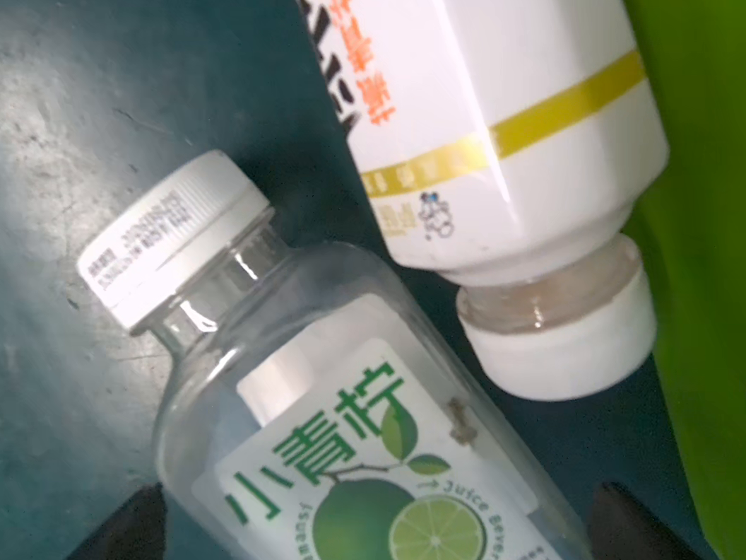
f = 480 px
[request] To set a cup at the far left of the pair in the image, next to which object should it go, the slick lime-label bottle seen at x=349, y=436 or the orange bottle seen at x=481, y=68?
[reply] the slick lime-label bottle
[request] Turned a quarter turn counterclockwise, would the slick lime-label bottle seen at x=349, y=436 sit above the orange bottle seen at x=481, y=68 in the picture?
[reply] no
